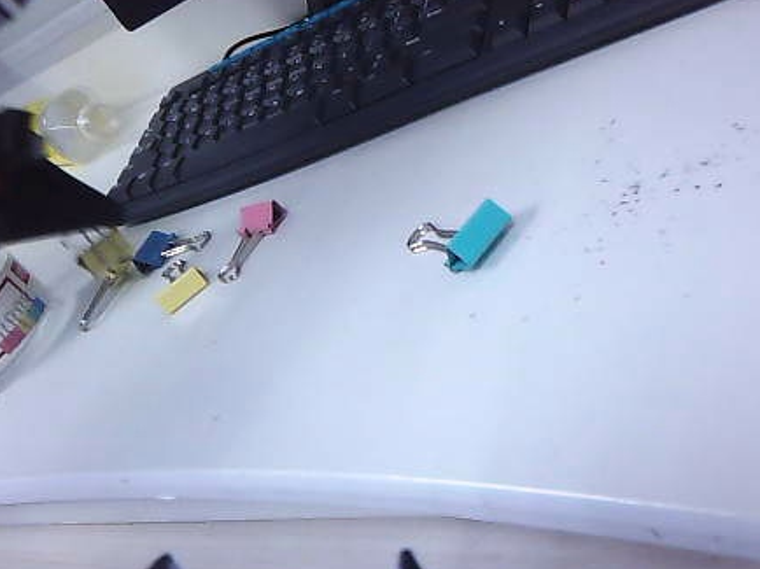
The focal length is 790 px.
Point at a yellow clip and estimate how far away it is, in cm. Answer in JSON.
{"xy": [191, 282], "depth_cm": 40.5}
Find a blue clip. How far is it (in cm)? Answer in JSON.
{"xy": [468, 245], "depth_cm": 28.4}
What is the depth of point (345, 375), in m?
0.285
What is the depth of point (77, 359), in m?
0.424
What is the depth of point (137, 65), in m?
0.771
